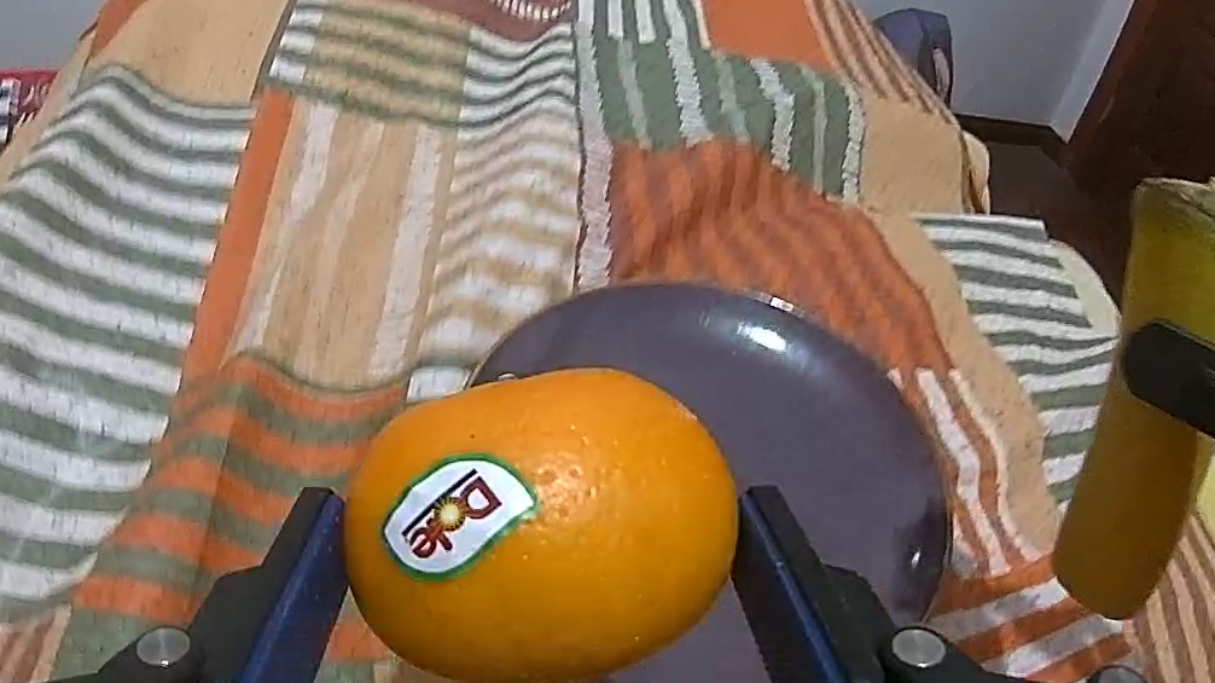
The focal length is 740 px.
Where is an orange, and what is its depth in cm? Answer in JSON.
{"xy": [539, 531], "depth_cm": 9.0}
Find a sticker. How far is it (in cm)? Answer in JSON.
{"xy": [465, 503], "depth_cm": 9.2}
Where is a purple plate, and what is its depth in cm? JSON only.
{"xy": [800, 416], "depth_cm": 29.6}
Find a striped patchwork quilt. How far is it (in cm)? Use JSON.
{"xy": [337, 143], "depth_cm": 40.0}
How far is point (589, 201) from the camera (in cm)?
38.1
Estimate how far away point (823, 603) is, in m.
0.083
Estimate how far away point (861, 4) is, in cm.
148.9
